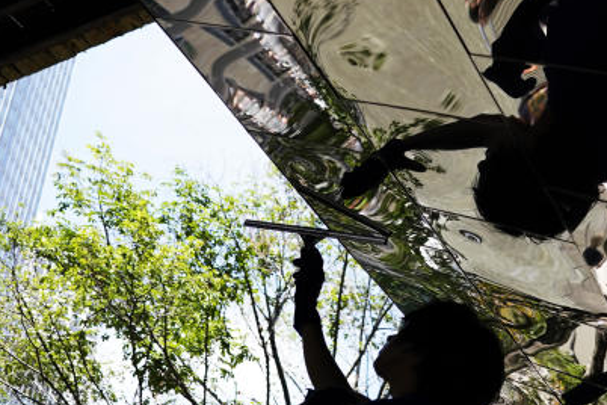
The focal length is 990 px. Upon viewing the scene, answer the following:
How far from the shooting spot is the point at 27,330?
1151 centimetres

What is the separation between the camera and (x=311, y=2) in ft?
9.30

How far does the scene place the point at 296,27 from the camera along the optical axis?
2952 millimetres

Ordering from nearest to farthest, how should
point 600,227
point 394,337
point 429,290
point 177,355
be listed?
point 394,337
point 600,227
point 429,290
point 177,355

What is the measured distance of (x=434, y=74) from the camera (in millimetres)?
2908

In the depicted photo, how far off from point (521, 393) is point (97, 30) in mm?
3240

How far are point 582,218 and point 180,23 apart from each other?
140 centimetres

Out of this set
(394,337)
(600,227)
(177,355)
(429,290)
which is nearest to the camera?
(394,337)

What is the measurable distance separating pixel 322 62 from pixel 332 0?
0.94 feet

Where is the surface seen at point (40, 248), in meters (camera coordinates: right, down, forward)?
(-3.11, 0.54, 11.54)

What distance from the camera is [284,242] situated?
11.4 meters

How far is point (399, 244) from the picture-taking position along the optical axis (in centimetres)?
408

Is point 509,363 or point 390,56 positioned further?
point 509,363

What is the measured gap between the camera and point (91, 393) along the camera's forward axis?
11.1 metres

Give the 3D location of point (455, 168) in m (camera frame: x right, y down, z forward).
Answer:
(0.50, -0.11, 3.32)

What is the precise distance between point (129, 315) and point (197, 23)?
27.3 feet

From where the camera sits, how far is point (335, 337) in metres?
11.3

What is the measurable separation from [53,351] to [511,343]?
7747mm

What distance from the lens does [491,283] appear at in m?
4.07

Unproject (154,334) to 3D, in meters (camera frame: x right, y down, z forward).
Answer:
(-1.65, 1.46, 10.92)

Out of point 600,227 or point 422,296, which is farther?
point 422,296

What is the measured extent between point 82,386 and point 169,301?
1373mm

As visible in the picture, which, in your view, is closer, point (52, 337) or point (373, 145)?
point (373, 145)
